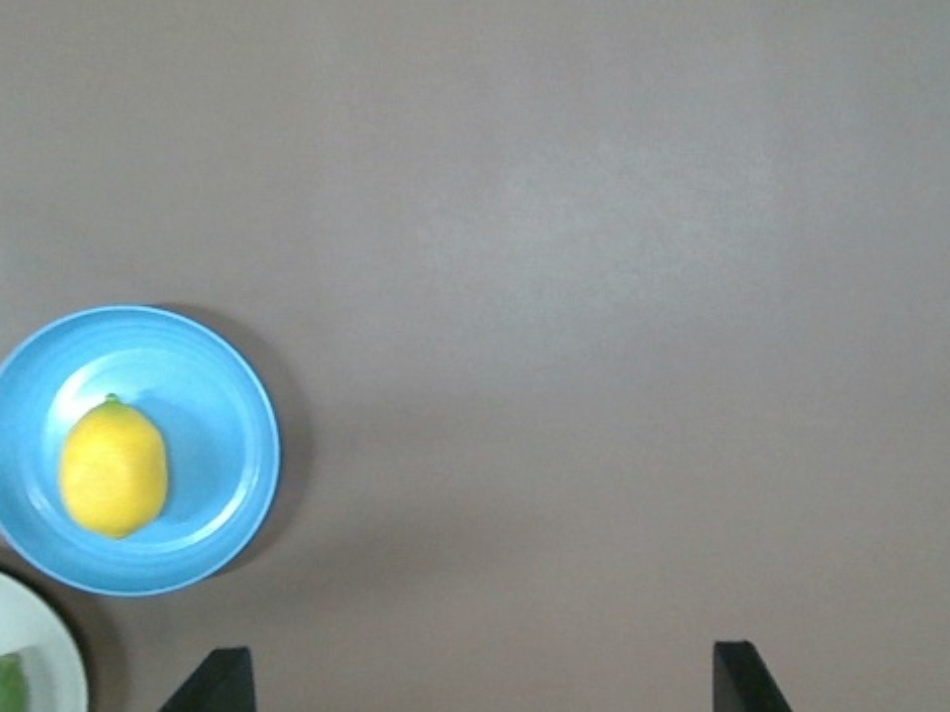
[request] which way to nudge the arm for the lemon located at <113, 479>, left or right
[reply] left
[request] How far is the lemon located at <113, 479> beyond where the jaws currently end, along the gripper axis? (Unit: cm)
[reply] 32.5 centimetres
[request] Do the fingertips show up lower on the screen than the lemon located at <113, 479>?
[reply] yes
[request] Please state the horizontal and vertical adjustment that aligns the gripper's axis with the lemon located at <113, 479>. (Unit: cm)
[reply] 25.3 centimetres left, 4.6 centimetres down
